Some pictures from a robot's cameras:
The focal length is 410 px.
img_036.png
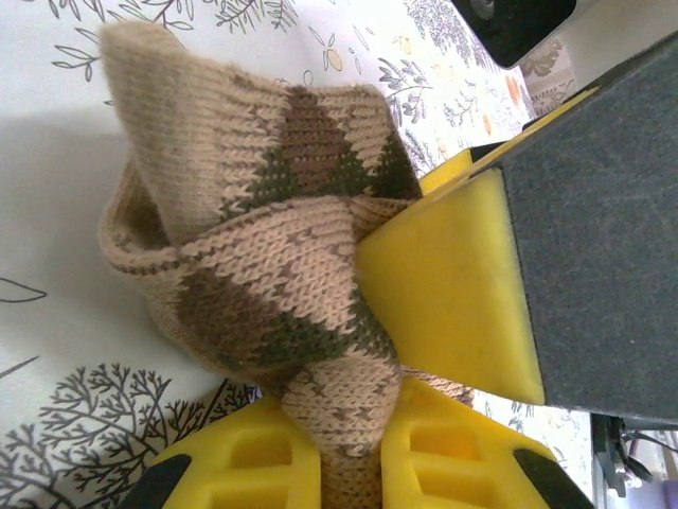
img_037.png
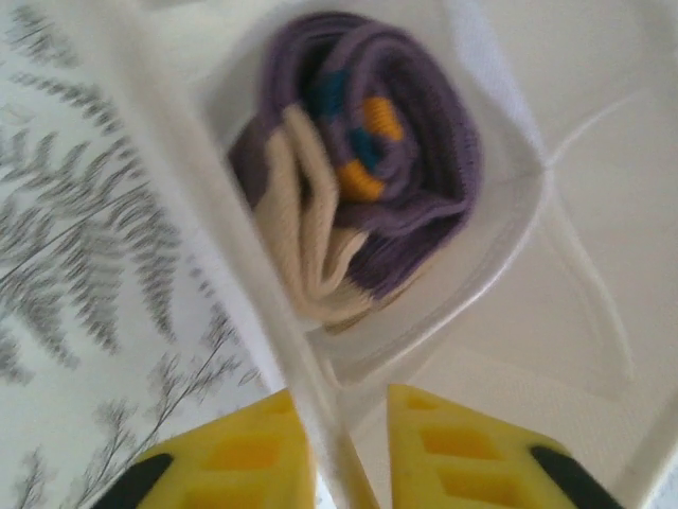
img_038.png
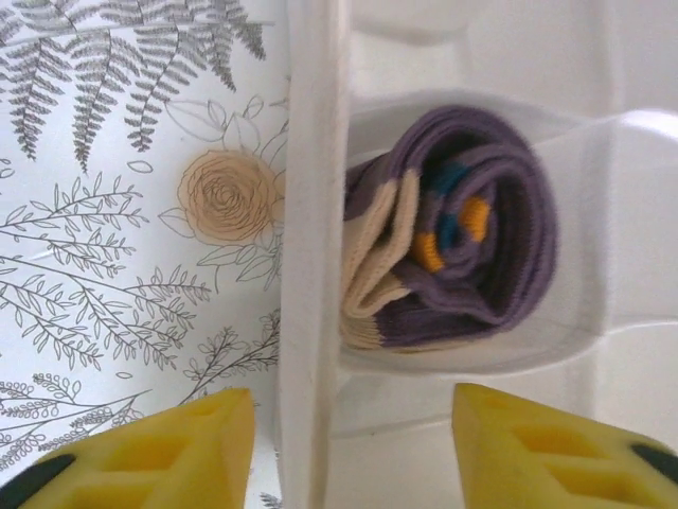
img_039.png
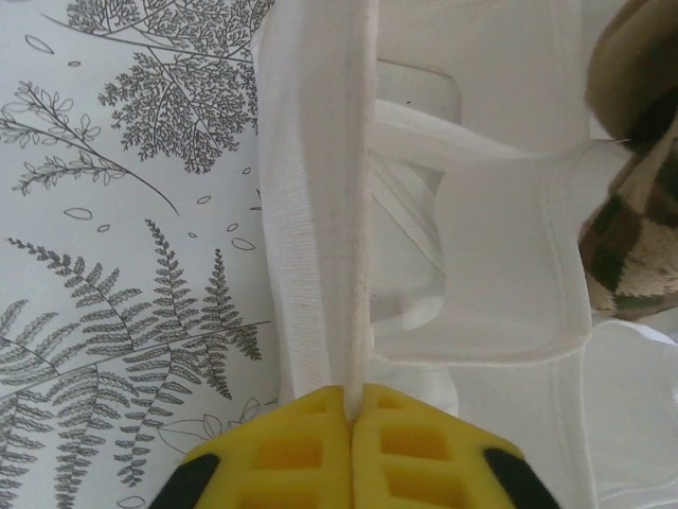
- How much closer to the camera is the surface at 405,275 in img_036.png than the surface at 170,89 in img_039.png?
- 92 mm
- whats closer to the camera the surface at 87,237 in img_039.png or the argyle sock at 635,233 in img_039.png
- The argyle sock at 635,233 in img_039.png
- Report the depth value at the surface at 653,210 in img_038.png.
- About 239 mm
